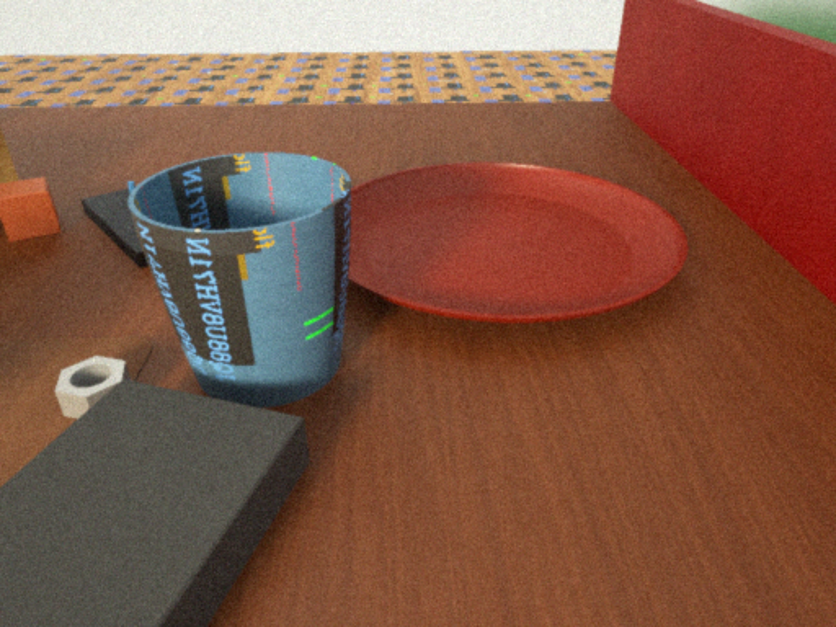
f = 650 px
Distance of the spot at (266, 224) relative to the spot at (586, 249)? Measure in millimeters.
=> 199mm
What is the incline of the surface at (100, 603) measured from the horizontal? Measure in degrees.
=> 0 degrees
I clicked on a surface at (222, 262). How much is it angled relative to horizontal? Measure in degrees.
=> 87 degrees
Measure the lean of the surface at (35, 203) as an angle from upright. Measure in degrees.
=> 1 degree
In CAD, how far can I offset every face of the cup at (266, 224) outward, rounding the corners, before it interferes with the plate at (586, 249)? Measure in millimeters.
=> 23mm
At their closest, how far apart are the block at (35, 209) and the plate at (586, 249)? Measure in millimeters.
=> 174mm
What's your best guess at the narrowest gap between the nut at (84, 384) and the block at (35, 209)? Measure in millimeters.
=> 184mm
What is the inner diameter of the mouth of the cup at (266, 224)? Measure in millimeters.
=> 83mm
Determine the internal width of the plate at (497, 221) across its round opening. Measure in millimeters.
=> 217mm
